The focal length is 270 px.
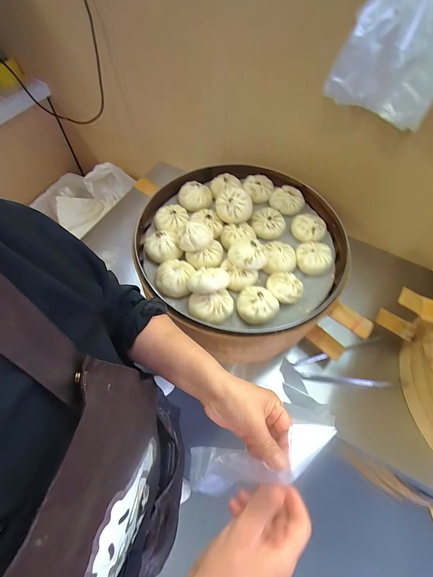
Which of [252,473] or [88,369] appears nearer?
[88,369]

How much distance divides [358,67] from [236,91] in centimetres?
29.1

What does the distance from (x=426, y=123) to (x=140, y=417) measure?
79.4 centimetres

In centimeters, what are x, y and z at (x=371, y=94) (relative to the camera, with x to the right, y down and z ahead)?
(31.2, -39.0, 55.1)

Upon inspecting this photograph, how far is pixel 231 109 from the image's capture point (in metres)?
0.789

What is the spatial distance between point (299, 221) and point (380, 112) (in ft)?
0.888

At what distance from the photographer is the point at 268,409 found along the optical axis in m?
0.336

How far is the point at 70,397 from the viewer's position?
216 millimetres

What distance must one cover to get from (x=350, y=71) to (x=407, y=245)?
1.871 ft

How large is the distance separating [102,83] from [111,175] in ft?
1.033

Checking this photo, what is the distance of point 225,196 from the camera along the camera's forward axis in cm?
65.3

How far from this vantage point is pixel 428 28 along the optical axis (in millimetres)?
464

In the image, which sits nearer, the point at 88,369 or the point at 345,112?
the point at 88,369

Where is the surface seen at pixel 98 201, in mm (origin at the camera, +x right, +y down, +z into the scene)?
(-479, -353, 1114)

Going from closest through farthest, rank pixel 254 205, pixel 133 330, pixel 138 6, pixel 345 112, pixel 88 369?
pixel 88 369 < pixel 133 330 < pixel 138 6 < pixel 345 112 < pixel 254 205

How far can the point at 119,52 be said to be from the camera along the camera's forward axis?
0.708 m

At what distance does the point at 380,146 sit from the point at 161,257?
591mm

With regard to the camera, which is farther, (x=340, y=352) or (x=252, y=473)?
(x=340, y=352)

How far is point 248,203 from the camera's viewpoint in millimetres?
651

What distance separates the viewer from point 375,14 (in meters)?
0.442

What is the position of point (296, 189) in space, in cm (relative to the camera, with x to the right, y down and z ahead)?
(21.4, -26.7, 73.7)

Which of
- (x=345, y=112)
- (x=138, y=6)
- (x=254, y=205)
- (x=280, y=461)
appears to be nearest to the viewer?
(x=280, y=461)

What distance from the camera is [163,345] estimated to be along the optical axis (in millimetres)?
360
